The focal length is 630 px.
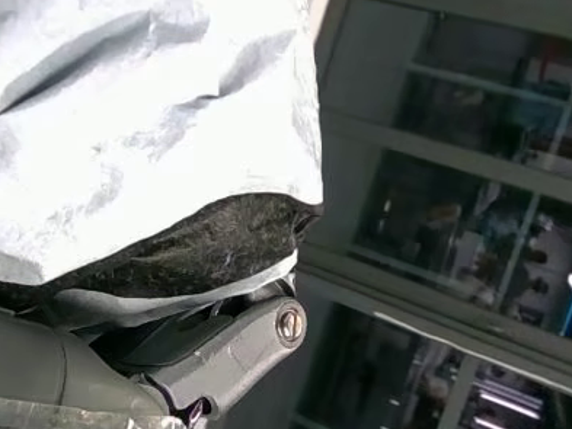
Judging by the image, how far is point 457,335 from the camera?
219.9 cm

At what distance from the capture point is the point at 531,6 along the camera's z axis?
224.4 cm

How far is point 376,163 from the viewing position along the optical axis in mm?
2449

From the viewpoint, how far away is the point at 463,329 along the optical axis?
87.54 inches

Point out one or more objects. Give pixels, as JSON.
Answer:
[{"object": "parcel", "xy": [73, 61]}]
